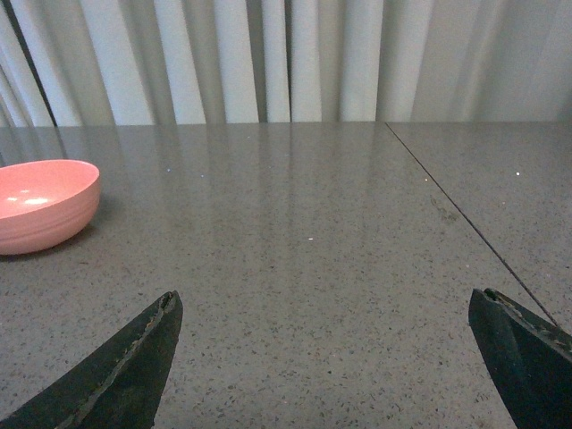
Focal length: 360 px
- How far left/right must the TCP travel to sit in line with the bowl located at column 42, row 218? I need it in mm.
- 212 mm to the left
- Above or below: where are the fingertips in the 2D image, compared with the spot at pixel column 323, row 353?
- above
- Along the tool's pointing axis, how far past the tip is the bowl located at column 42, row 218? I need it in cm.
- 17.8 cm
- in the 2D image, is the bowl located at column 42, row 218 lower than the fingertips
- no
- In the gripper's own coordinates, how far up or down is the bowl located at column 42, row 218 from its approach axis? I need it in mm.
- 77 mm down
